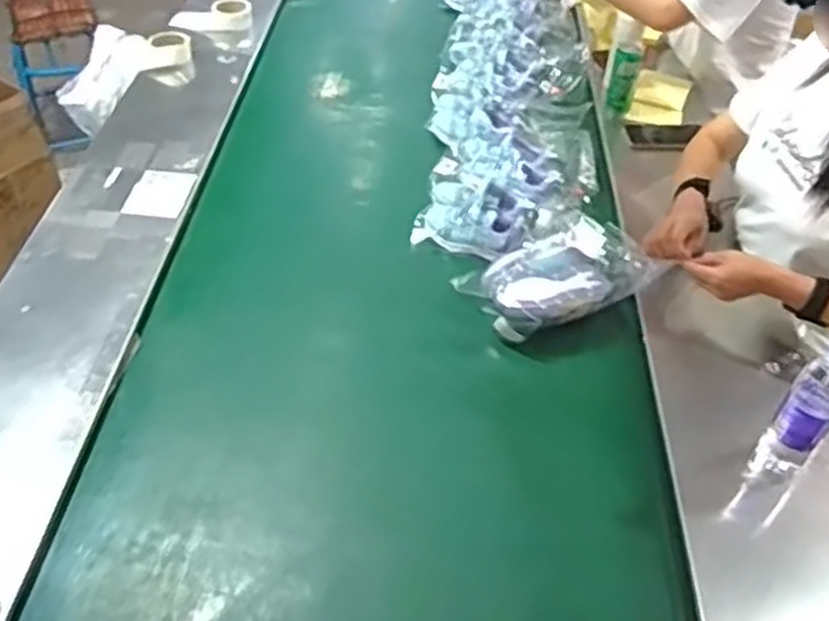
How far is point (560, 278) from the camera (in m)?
1.249
